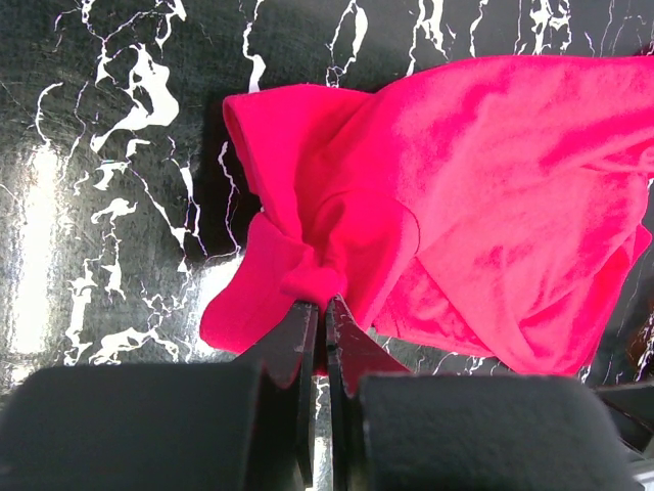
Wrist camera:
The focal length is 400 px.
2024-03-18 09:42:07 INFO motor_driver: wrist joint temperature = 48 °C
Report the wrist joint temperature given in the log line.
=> 48 °C
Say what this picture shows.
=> A dark two-fingered gripper pinches part of a bright pinkish-red cloth lying on a shiny black surface with white veining.
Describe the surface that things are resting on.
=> It is a glossy black surface with white, marble-like veins.
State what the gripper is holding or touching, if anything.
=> The gripper is pinching a bright pinkish-red cloth between its fingertips.
Is the spot at (616, 286) nearer to the point the photo was taken from than the spot at (429, 79)? Reply YES or NO.
=> NO
Ranking the pinched cloth at pixel (312, 275) and the spot at (585, 364) by distance from the camera, which comes out farther?
=> The spot at (585, 364)
the depth at the spot at (534, 294), in centimetres? Spell it out.
=> Thirty-six centimetres
